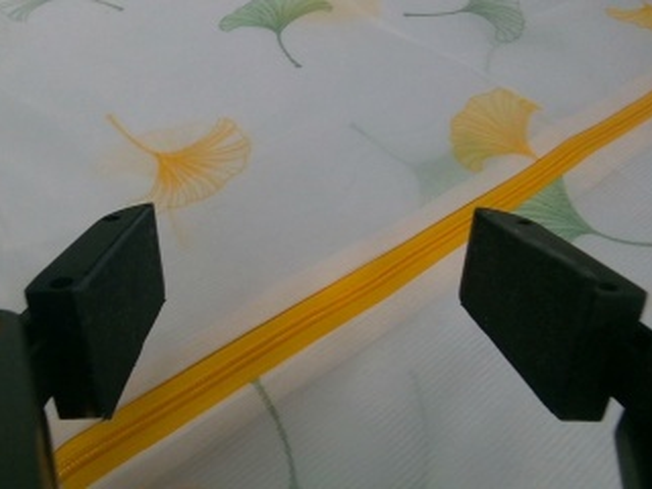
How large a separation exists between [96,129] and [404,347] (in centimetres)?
14.3

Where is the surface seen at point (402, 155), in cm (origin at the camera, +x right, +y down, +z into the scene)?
(3.0, -3.5, 17.9)

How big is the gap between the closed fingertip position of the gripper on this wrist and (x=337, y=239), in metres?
0.04

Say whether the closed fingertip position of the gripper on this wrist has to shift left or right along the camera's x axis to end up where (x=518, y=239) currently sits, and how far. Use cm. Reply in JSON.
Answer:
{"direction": "right", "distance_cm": 3.8}

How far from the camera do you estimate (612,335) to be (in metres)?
0.08

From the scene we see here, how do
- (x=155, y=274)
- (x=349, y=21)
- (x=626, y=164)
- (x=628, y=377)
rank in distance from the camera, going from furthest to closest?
(x=349, y=21) → (x=626, y=164) → (x=155, y=274) → (x=628, y=377)

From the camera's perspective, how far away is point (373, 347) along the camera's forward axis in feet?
0.44

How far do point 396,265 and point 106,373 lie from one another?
0.10m

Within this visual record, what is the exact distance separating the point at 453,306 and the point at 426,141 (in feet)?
0.24

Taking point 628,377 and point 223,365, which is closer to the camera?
point 628,377

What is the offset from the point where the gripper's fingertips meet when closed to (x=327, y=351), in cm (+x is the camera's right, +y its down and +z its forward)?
(0.1, 3.0, 2.0)

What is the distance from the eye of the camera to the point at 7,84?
0.18 meters

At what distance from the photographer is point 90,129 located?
0.17 metres

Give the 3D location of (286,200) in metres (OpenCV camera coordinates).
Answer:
(-0.015, -0.016, 0.162)

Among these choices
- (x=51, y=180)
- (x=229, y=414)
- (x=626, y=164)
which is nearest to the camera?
(x=229, y=414)

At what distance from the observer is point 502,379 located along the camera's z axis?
13.5 cm

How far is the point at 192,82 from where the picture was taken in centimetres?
19.0

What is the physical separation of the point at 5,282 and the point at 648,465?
0.527ft

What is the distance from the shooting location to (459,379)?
13.3 centimetres

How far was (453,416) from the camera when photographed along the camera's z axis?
0.418ft

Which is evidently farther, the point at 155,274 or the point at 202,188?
the point at 202,188

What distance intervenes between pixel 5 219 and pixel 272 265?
94 mm

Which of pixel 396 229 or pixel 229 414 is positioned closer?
pixel 229 414

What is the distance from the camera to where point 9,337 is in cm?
6.3

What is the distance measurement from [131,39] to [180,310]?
0.474ft

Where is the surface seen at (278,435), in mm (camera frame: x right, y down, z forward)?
(-13, 51, 117)

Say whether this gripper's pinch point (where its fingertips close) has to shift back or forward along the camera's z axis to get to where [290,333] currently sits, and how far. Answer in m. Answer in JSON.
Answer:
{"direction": "forward", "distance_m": 0.022}
